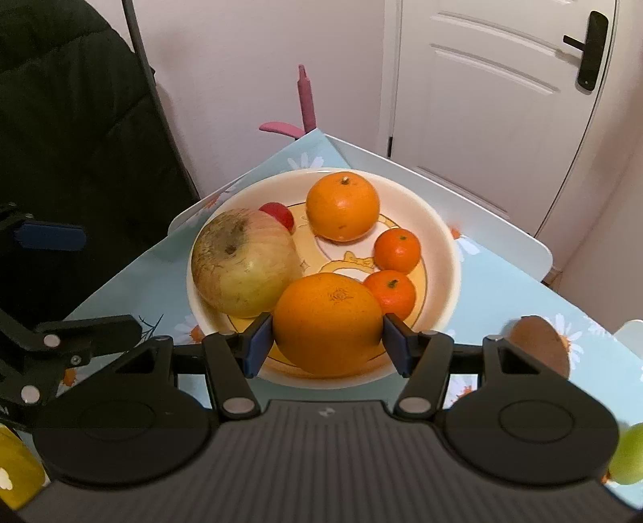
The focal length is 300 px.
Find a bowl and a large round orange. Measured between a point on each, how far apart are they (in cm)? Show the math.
Bowl: pixel (436, 274), depth ≈ 21.4 cm
Large round orange: pixel (342, 204), depth ≈ 22.5 cm
Difference across the image ≈ 8.8 cm
Depth difference = 22.5 - 21.4 = 1.1 cm
Total distance = √(difference across the image² + depth difference²) = √(8.8² + 1.1²) = 8.9 cm
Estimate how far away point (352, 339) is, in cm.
12.2
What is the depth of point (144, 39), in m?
0.42
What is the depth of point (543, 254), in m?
0.21
